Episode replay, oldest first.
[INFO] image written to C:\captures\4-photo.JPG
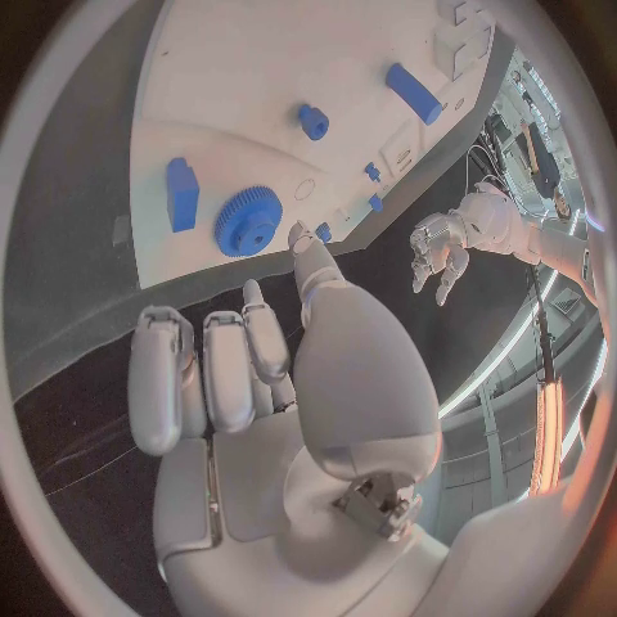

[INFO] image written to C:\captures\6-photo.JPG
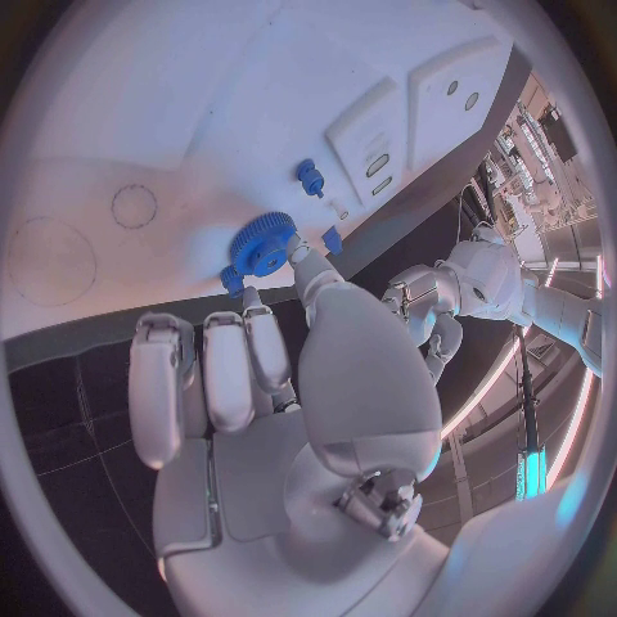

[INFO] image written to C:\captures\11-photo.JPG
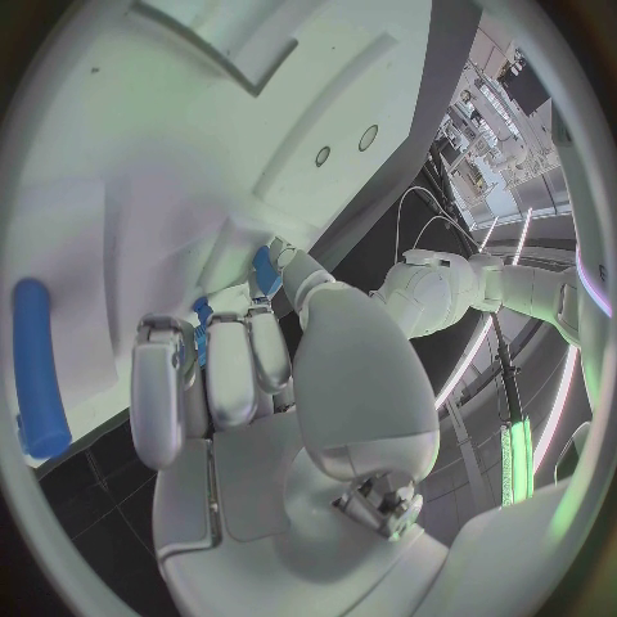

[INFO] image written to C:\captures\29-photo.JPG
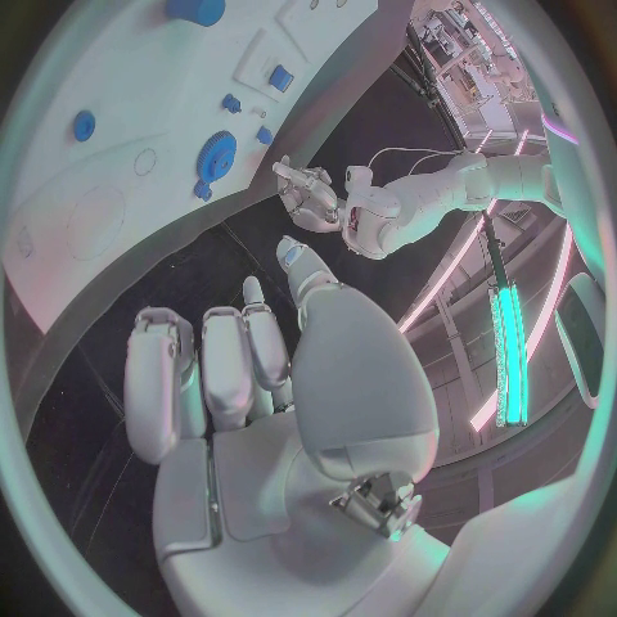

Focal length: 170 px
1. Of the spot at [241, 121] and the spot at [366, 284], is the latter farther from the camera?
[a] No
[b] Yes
b
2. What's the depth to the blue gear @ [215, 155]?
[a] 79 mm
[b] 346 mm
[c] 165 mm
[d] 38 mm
c
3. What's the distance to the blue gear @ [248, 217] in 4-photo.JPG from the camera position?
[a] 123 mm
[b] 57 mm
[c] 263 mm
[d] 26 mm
a
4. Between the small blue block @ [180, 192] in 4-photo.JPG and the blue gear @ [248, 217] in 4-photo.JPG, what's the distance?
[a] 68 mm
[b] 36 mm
a
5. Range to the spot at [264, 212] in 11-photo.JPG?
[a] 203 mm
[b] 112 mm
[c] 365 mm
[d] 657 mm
b
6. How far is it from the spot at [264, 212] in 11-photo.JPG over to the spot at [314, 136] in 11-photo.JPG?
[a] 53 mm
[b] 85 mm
a
